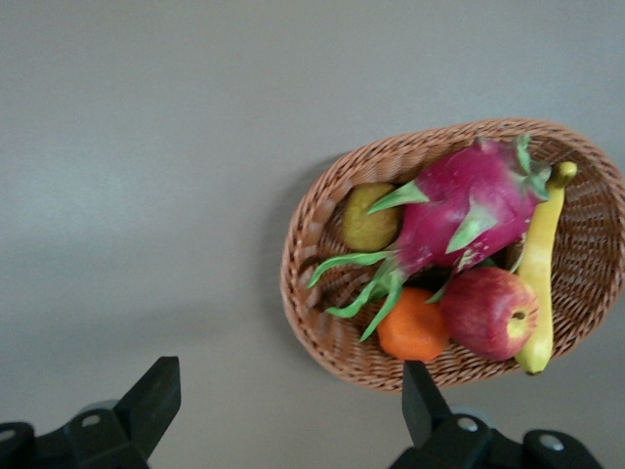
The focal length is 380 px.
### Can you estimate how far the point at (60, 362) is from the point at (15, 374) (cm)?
4.5cm

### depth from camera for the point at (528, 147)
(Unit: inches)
14.2in

